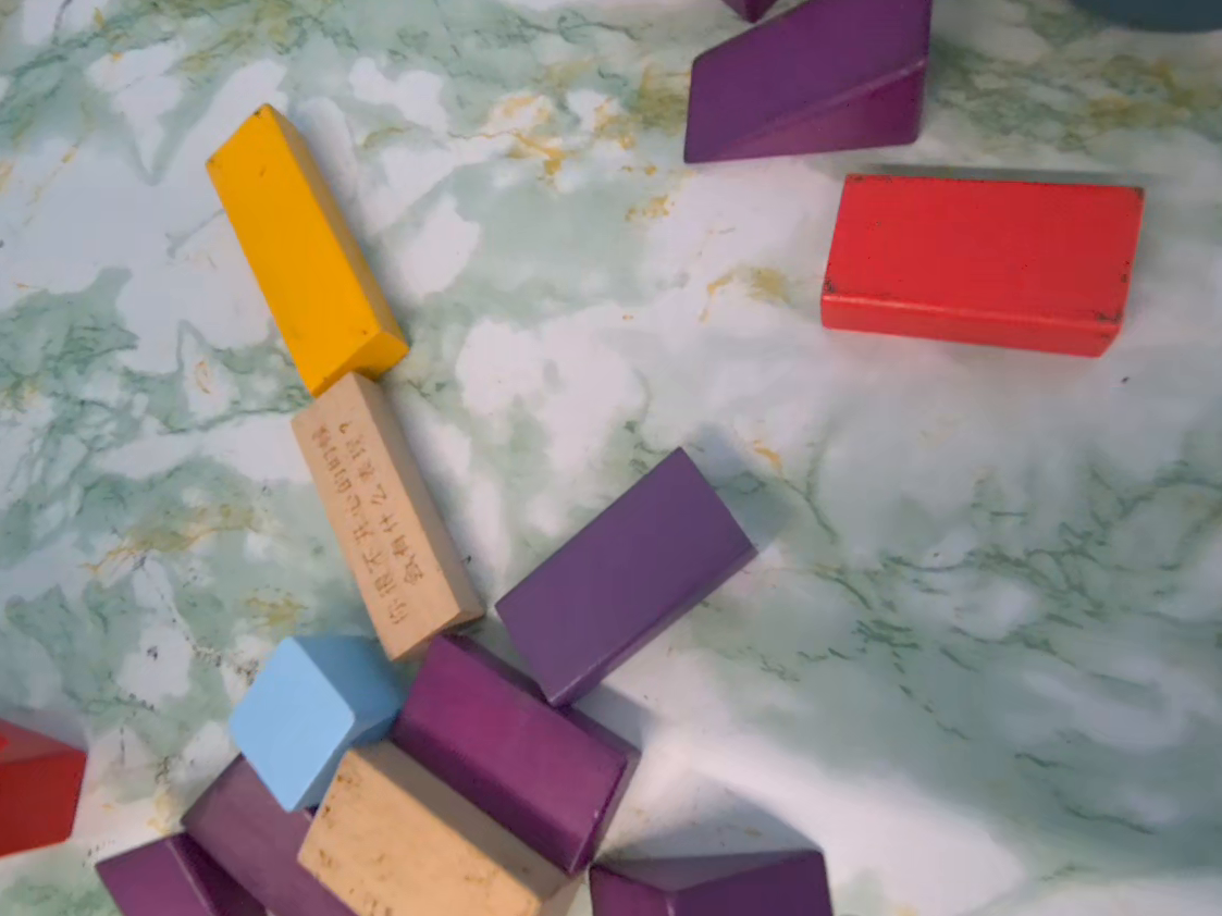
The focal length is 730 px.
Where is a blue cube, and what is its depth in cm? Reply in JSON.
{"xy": [318, 717], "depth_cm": 17.7}
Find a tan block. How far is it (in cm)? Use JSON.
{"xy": [435, 881], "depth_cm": 16.3}
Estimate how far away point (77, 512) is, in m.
0.251
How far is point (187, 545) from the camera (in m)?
0.234
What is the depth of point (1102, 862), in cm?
15.0
